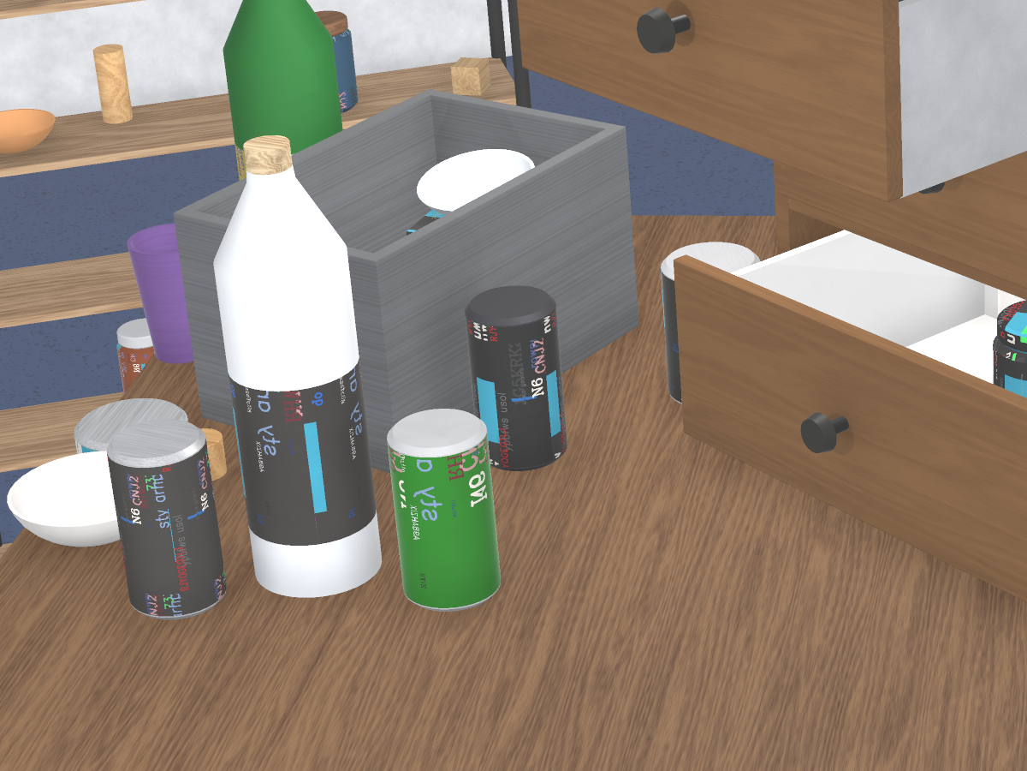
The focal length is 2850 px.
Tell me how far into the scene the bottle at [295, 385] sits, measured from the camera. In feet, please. 6.1 feet
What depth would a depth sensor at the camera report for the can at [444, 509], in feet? 6.1 feet
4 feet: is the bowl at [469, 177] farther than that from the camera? Yep
